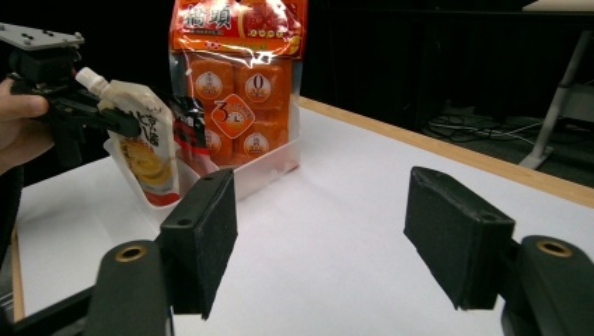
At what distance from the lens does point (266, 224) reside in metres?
0.363

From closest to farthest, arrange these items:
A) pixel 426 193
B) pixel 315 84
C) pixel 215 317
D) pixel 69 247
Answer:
1. pixel 426 193
2. pixel 215 317
3. pixel 69 247
4. pixel 315 84

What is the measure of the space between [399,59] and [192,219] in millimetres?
1700

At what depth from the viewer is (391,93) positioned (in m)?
1.688

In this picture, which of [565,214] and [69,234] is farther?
[69,234]

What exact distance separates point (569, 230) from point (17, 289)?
1.937 ft

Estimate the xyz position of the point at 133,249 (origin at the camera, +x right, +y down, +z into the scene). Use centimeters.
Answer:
(-3.5, 1.7, 6.5)

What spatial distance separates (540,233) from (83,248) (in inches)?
20.01

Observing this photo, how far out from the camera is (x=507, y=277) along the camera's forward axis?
6.6 cm

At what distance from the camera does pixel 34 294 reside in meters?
0.311

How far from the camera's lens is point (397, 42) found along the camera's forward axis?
5.034ft

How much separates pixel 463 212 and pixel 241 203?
1.148 feet

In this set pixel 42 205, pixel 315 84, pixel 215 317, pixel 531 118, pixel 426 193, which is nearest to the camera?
pixel 426 193

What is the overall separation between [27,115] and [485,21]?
113.4 centimetres

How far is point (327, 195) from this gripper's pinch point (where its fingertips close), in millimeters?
291

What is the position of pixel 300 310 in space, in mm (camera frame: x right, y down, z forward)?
(4, 126, 269)

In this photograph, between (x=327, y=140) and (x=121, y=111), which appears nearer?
(x=121, y=111)

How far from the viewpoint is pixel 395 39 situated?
1.532 m

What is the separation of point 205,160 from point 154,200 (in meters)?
0.082

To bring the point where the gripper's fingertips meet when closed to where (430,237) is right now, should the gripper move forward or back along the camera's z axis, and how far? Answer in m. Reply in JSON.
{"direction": "back", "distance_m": 0.027}

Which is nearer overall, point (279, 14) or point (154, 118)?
point (154, 118)

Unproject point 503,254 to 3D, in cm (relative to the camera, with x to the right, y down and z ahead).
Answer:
(4.6, 1.9, 6.7)

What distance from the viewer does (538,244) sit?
0.063 m

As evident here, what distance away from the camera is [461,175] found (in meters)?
0.405

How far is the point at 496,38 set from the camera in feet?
5.737

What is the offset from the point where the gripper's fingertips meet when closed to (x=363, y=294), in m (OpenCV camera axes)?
(0.052, 0.109, 0.163)

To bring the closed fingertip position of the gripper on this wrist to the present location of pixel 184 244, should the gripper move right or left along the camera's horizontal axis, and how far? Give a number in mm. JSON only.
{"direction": "left", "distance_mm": 33}
